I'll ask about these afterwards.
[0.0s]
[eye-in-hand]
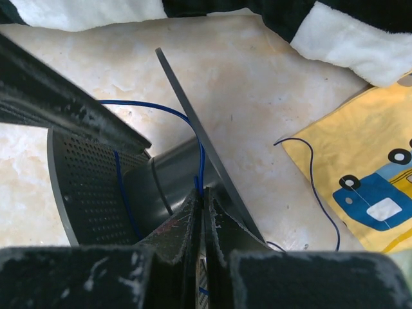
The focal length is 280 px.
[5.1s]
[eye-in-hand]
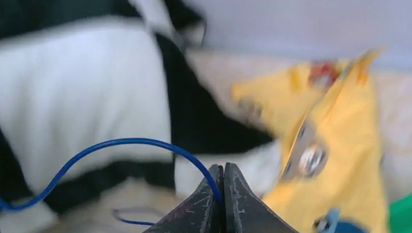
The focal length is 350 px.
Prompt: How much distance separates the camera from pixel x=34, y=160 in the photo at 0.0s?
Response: 0.329 m

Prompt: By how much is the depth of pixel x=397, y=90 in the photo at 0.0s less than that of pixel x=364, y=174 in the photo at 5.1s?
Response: 0.074 m

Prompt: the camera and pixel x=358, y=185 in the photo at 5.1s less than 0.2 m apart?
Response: nope

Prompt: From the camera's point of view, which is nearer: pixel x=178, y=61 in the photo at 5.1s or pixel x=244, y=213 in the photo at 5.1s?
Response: pixel x=244, y=213 in the photo at 5.1s

